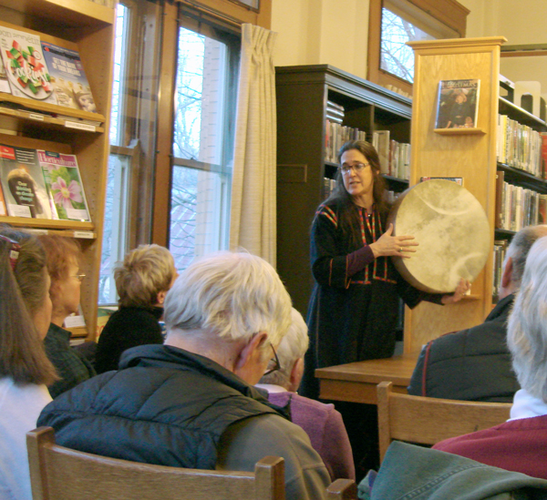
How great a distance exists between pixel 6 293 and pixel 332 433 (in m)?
0.78

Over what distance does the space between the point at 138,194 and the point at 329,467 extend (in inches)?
91.8

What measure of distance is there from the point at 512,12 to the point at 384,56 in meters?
2.45

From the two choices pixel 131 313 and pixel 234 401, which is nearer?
pixel 234 401

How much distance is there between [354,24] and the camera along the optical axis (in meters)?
4.90

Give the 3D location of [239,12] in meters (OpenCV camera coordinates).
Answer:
(-0.21, -1.48, 4.00)

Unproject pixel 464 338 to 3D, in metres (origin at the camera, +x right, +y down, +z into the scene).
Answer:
(0.46, 0.21, 1.56)

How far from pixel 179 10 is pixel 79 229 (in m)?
1.61

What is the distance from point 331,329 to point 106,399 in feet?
5.86

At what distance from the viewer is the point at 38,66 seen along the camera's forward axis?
8.44ft

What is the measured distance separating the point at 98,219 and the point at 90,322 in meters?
0.44

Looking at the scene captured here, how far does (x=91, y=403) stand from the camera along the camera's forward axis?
96 cm

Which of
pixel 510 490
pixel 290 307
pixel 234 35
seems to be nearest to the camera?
pixel 510 490

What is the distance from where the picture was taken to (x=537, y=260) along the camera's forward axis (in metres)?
0.98

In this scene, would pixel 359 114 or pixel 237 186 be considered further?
pixel 359 114

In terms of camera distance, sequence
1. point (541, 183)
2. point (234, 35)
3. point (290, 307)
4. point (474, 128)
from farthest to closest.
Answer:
point (541, 183), point (234, 35), point (474, 128), point (290, 307)

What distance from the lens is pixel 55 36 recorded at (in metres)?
2.78

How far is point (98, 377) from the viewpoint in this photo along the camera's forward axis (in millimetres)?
1014

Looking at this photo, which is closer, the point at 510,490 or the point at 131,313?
the point at 510,490

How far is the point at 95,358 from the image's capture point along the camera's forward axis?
2256mm

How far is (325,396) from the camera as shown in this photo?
2.14 meters

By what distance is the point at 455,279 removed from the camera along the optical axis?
9.11 ft

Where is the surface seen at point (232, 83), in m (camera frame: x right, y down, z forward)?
(-0.26, -1.06, 4.09)
